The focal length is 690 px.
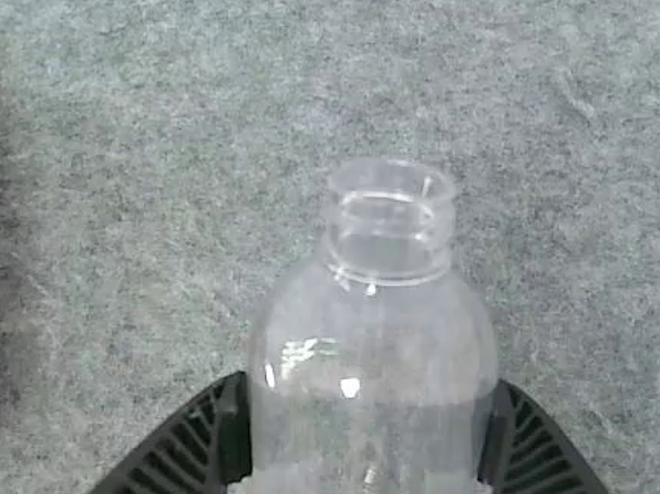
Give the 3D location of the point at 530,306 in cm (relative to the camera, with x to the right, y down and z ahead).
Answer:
(7.3, 2.2, 24.6)

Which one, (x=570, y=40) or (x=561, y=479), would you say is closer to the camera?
(x=561, y=479)

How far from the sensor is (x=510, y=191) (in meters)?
0.27

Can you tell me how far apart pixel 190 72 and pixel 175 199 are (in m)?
0.06

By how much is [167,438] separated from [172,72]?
22.2cm

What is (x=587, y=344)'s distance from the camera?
0.24 meters

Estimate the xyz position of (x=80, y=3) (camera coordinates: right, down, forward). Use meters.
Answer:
(-0.111, -0.108, 0.324)

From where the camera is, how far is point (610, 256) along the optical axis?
25.3cm

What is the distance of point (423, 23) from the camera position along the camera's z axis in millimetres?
308

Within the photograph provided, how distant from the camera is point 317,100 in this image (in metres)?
0.29

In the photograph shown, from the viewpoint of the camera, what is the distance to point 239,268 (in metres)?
0.26

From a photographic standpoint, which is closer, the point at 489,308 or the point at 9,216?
the point at 489,308

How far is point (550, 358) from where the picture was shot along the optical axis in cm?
23.7

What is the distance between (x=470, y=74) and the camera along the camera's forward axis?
295mm

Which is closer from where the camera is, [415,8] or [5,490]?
[5,490]

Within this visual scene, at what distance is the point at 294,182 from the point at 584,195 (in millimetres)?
113

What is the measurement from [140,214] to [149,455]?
0.579 ft
